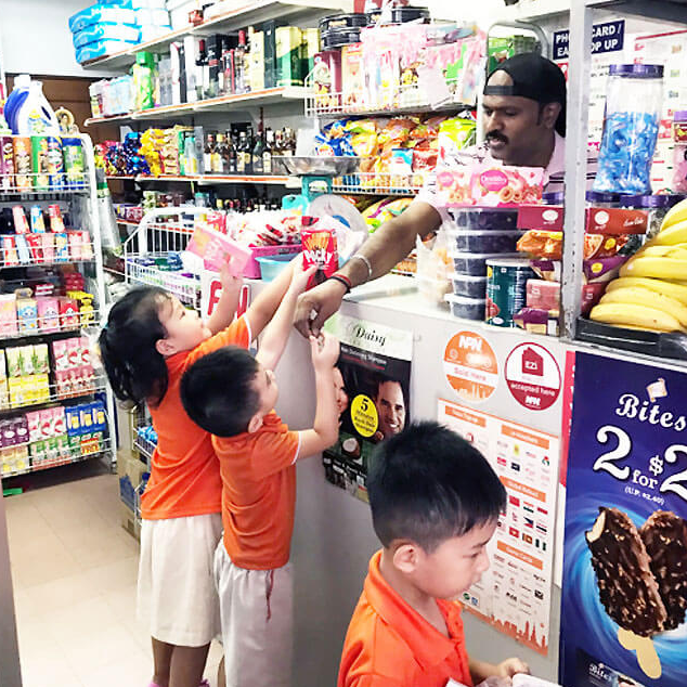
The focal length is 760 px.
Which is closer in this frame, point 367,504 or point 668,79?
point 367,504

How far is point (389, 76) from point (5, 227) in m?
2.69

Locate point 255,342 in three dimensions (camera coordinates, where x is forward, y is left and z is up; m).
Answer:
(2.28, 0.26, 0.00)

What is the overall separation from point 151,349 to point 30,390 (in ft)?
9.78

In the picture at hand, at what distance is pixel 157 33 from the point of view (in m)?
6.80

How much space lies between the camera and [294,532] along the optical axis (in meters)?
2.25

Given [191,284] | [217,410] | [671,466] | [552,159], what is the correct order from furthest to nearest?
[191,284] → [552,159] → [217,410] → [671,466]

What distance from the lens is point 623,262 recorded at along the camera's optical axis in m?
1.31

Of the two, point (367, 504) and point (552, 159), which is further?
point (552, 159)

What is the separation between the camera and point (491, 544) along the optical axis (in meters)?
1.52

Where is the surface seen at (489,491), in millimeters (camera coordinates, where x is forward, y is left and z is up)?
(1265, -243, -246)

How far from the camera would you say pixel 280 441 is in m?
1.91

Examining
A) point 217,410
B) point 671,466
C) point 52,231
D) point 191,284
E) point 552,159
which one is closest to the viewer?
point 671,466

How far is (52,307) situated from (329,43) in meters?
2.42

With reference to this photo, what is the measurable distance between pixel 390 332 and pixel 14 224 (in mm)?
3779

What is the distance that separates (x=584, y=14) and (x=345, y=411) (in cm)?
109

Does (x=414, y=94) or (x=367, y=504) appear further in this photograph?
(x=414, y=94)

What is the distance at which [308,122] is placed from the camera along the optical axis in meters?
5.01

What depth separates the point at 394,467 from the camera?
1.27 m

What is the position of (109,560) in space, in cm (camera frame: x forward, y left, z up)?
(393, 120, -112)

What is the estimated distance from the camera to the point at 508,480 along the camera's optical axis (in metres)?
1.46

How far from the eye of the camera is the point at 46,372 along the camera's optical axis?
4.86 metres

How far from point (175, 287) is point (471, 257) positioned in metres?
1.99
